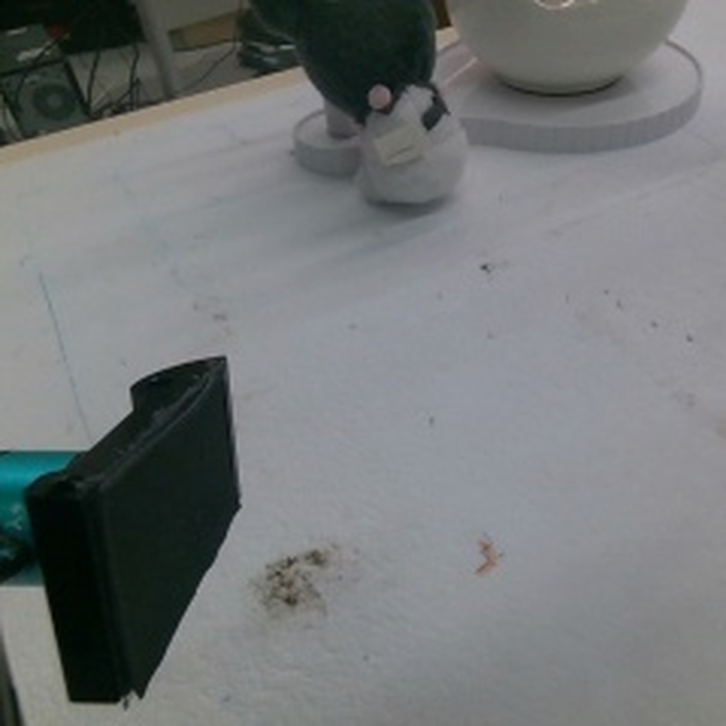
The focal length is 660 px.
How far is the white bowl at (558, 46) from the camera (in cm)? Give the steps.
Real size ≈ 10.1 cm
Opposite edges: (470, 46), (657, 46)
Size in the image = 657 - 470 = 187 px
Depth = focal length · real size / size in the image = 660 · 10.1 / 187 = 35.6 cm
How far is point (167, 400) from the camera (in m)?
0.087
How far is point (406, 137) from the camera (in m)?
0.289
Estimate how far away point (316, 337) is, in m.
0.262
